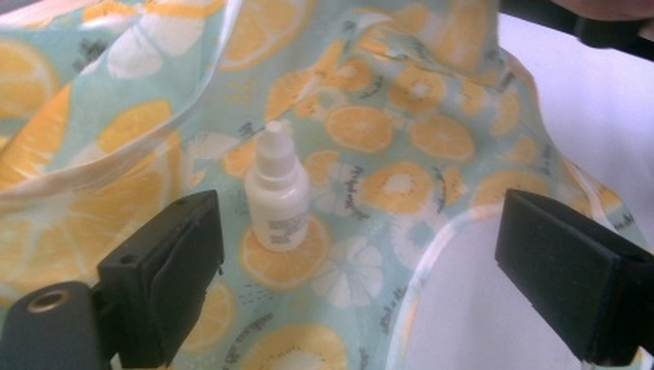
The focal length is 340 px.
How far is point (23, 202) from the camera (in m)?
0.185
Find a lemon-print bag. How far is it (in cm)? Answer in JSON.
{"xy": [403, 116], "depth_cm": 26.2}
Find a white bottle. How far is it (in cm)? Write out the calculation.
Pixel: (275, 178)
Edges: (246, 186), (307, 186)
Apparent size = 307 - 246 = 61 px
Actual size ≈ 2.8 cm
Distance = focal length · actual size / apparent size = 340 · 2.8 / 61 = 15.6 cm
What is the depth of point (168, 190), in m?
0.205
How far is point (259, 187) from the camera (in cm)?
15.0
